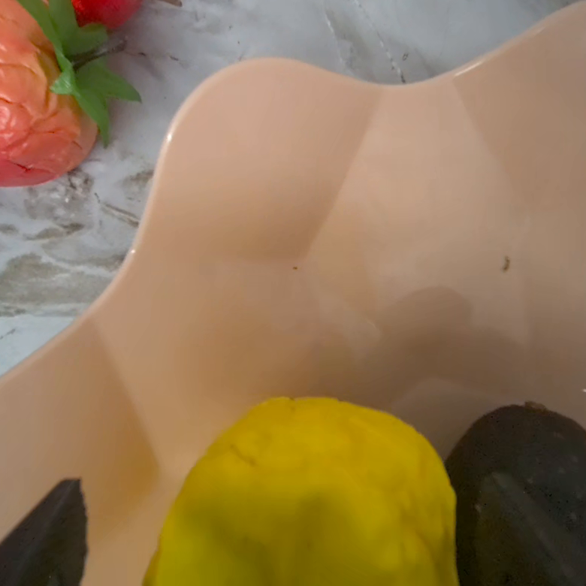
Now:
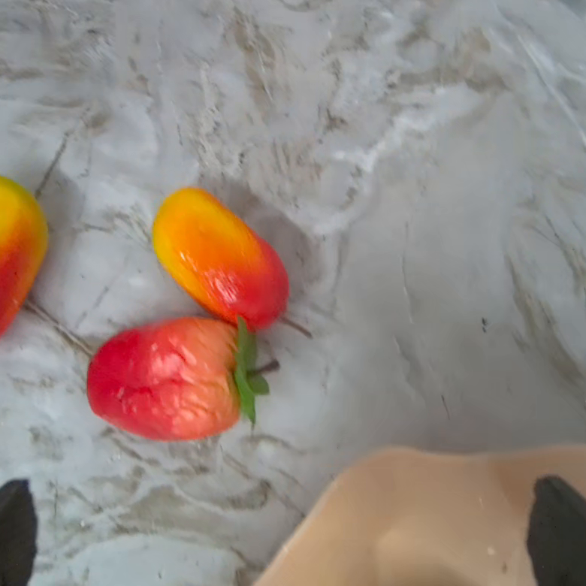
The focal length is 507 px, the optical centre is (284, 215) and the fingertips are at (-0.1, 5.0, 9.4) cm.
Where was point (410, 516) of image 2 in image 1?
[347, 196]
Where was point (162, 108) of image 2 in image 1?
out of view
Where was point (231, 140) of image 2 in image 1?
out of view
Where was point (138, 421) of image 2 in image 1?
out of view
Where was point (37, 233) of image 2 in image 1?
out of view
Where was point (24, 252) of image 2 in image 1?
out of view
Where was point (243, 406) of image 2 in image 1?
[87, 110]
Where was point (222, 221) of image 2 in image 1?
out of view
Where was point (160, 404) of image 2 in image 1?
out of view
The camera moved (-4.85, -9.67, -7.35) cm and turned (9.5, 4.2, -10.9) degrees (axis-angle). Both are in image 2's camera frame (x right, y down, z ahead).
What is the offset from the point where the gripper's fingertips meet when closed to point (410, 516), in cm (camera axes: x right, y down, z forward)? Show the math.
In image 1: (347, 196)
Lens distortion: small, but non-square pixels can throw off triangulation
Estimated depth ≈ 21.2 cm
Right of the camera ≈ 5.3 cm
Down from the camera ≈ 11.8 cm
Offset = (right, down, depth) − fingertips = (5.3, 11.8, 21.2) − (-0.1, 5.0, 9.4) = (5.4, 6.8, 11.8) cm
Would the fingertips close on that exact spot? no
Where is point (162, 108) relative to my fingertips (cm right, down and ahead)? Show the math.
In image 1: out of view, so can't triangulate
Estimated depth ≈ 30.0 cm
Right of the camera ≈ -7.2 cm
Down from the camera ≈ -5.9 cm
Offset = (right, down, depth) − fingertips = (-7.2, -5.9, 30.0) − (-0.1, 5.0, 9.4) = (-7.1, -10.9, 20.6) cm
Would the fingertips close on that exact spot? no
